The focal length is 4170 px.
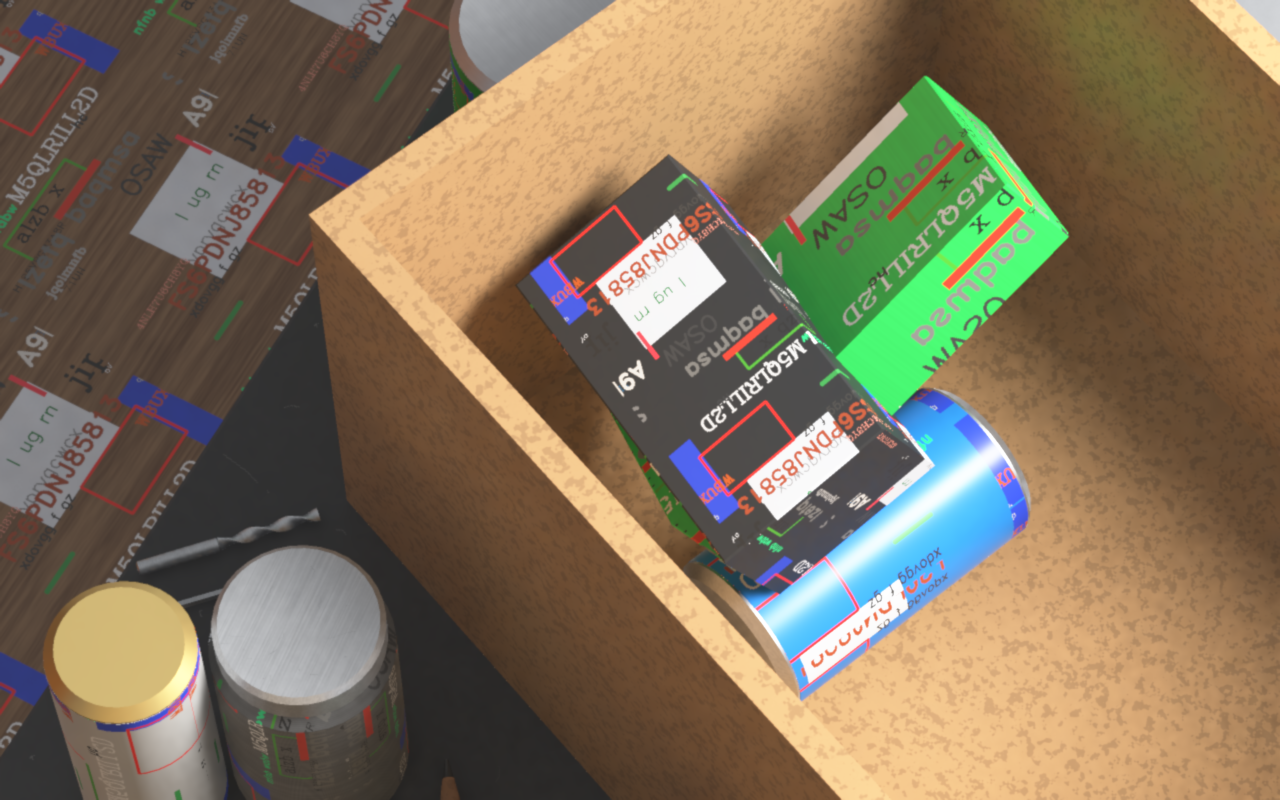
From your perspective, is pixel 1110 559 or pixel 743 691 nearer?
pixel 743 691

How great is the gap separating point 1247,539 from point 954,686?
5.09 inches

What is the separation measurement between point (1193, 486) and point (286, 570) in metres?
0.37

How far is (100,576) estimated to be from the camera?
251.1 cm

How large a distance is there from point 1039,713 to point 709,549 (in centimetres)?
14.9

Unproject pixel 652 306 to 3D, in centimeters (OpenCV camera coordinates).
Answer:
(0.4, -3.3, 148.0)

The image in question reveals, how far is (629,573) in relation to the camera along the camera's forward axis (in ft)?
4.43

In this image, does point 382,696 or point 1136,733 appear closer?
point 382,696

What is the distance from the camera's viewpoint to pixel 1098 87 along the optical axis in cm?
154.4

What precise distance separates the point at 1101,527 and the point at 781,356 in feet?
0.64

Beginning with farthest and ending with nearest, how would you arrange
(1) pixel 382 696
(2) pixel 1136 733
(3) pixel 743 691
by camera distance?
1. (2) pixel 1136 733
2. (1) pixel 382 696
3. (3) pixel 743 691

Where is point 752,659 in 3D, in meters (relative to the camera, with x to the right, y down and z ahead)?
(0.036, 0.083, 1.331)

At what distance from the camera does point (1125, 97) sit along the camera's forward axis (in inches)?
60.28

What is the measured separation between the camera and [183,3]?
8.852ft

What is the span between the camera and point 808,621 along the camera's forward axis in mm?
1510

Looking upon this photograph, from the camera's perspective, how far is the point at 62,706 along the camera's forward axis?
4.676 feet

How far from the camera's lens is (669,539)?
5.217ft

